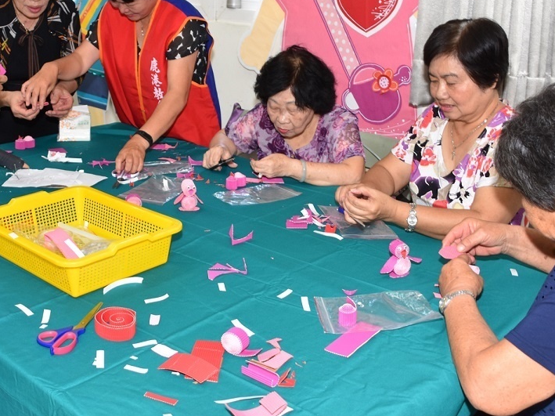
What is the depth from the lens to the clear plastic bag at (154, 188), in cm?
223.0
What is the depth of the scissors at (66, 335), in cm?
132.5
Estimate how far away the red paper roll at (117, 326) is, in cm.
134.9
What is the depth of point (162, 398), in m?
1.150
